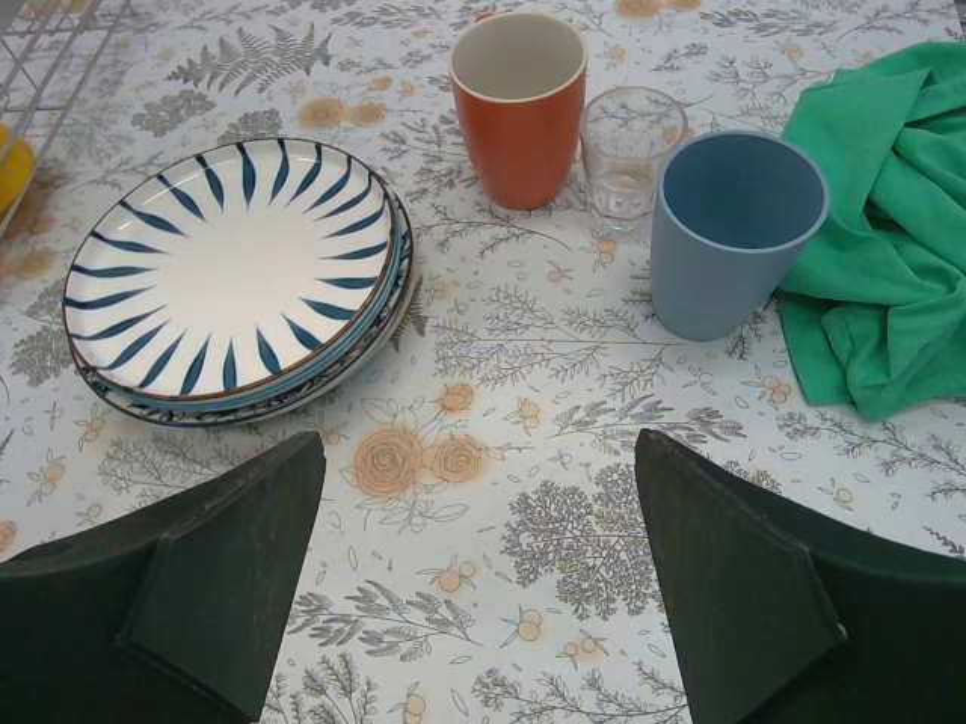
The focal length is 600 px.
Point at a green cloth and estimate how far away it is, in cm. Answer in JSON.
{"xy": [873, 309], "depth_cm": 30.7}
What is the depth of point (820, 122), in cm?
35.0
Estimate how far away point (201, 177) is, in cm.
40.4
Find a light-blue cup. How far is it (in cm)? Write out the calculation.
Pixel: (743, 196)
Edge pixels: (656, 316), (780, 141)
Size in pixels = sqrt((780 - 656)^2 + (316 - 141)^2) = 214 px
Physical size: about 11.3 cm
Depth = focal length * physical size / size in pixels = 600 * 11.3 / 214 = 31.7 cm
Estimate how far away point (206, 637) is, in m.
0.088
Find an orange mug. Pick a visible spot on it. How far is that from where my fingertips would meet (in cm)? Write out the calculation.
Where the fingertips would meet: pixel (478, 445), depth: about 14.9 cm
Orange mug: pixel (518, 64), depth: about 37.8 cm
Forward = object depth - fingertip depth = 37.8 - 14.9 = 22.9 cm
Right of the fingertips: about 2.4 cm
Down from the fingertips: about -21.5 cm
Straight-line distance = sqrt(forward^2 + right^2 + down^2) = sqrt(22.9^2 + 2.4^2 + (-21.5)^2) = 31.5 cm
